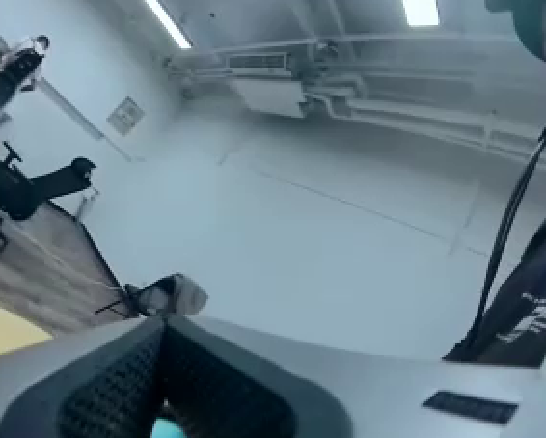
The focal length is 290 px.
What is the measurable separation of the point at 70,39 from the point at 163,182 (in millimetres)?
2676

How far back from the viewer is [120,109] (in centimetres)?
413.6

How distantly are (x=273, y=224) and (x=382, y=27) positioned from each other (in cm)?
222.0

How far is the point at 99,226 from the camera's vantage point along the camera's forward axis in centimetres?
424.6

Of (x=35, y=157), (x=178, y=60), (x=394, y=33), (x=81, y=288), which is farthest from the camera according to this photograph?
(x=178, y=60)

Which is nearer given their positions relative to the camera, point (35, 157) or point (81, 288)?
point (81, 288)

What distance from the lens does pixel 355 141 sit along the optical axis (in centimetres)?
324.9

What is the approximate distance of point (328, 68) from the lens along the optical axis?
10.017 ft

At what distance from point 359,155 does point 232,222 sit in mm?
1557

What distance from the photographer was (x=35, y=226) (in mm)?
2712

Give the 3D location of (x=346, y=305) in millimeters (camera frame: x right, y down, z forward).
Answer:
(609, 705, 2503)

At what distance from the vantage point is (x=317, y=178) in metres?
3.21

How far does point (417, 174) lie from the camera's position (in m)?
2.80

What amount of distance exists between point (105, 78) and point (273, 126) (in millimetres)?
2788

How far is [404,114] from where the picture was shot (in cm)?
256.5

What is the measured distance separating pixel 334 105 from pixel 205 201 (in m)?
1.91

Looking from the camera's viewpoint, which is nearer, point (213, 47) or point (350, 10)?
point (350, 10)

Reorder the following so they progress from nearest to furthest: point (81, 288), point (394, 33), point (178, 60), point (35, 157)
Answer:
1. point (394, 33)
2. point (81, 288)
3. point (35, 157)
4. point (178, 60)

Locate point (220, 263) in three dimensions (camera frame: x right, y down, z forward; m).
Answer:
(-0.536, 0.482, 3.127)

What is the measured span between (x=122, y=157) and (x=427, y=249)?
15.094 ft

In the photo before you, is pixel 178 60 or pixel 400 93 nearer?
pixel 400 93

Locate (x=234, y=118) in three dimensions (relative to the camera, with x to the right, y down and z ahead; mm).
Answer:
(-536, -1523, 4275)

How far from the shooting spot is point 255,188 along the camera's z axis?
3.47m
